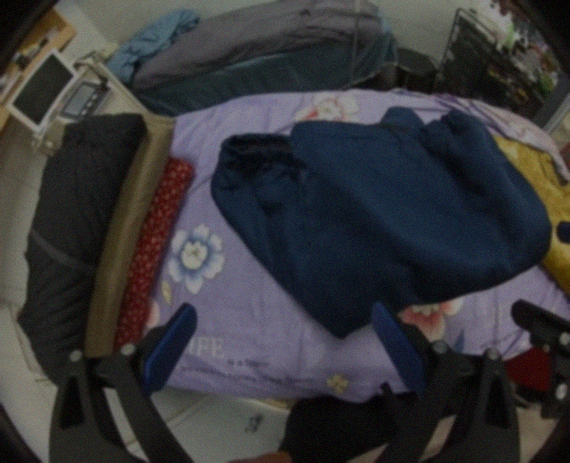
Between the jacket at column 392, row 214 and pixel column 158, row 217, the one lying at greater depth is pixel column 158, row 217.
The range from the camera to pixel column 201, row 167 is 16.5 inches.
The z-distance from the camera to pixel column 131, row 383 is 1.9 inches.
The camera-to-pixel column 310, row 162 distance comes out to 7.9 inches.
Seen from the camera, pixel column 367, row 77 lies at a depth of 26.2 inches.
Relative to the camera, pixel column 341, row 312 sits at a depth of 8.4 inches.
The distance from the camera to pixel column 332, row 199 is 7.5 inches.
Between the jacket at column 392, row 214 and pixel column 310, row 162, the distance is 3.6 inches.
